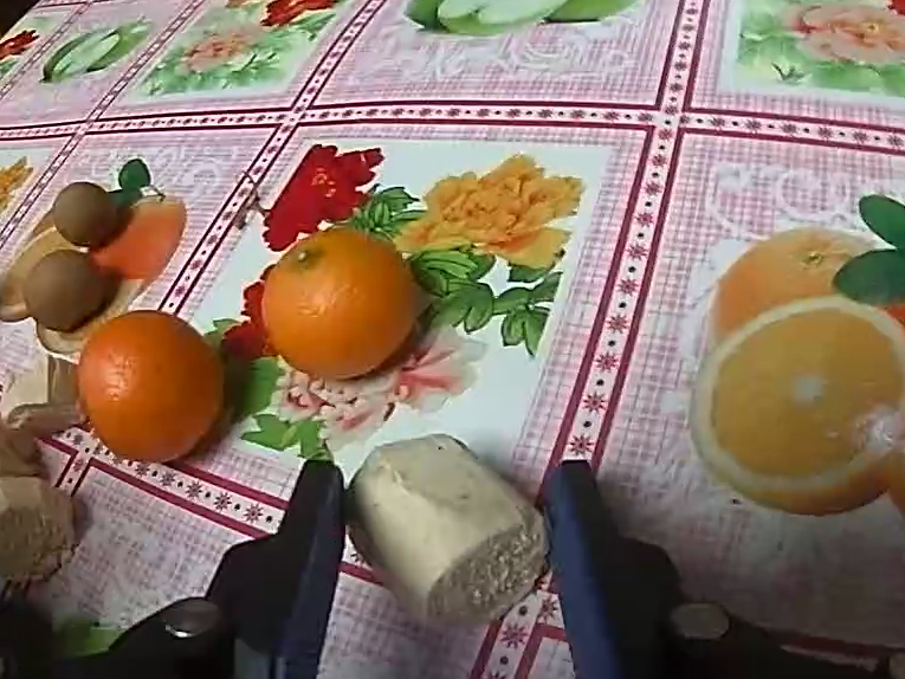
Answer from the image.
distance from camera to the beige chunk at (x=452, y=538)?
About 106 mm.
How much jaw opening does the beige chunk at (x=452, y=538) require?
About 25 mm.
